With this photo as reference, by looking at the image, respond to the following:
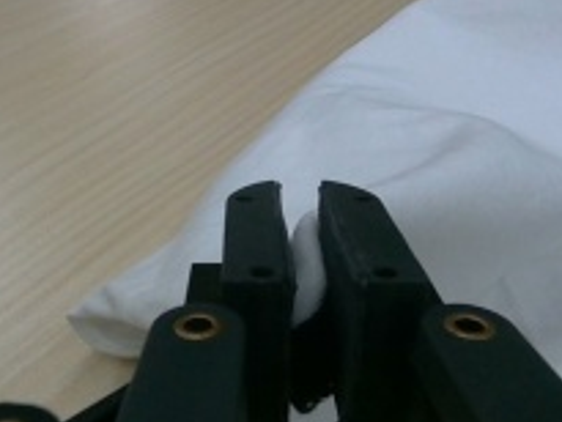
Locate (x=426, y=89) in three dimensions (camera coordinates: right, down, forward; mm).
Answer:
(55, -47, 229)

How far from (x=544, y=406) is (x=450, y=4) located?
0.239 metres

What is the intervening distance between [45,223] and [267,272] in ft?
0.621

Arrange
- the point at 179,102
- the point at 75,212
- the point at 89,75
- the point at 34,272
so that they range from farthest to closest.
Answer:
1. the point at 89,75
2. the point at 179,102
3. the point at 75,212
4. the point at 34,272

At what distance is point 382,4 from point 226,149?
159mm

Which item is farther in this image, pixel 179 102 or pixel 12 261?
pixel 179 102

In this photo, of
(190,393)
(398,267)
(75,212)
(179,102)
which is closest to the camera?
(190,393)

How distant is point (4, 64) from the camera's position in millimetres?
345

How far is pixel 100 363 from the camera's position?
0.195 metres

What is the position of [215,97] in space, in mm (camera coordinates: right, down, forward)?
(-34, -58, 302)

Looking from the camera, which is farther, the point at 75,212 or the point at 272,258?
the point at 75,212

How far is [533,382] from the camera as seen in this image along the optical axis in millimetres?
63

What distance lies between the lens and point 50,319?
0.209 meters

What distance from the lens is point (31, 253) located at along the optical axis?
23.3 cm

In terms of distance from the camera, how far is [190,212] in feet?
0.800

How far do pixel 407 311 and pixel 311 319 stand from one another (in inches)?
0.78

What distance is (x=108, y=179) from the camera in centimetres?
26.1

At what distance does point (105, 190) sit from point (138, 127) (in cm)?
4.5

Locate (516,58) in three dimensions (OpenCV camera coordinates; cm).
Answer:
(9.4, -6.1, 24.2)

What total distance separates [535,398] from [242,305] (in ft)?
0.117

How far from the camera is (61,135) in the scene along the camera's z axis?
0.944 feet

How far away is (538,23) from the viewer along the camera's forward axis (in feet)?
0.828

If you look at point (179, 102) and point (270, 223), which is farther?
point (179, 102)
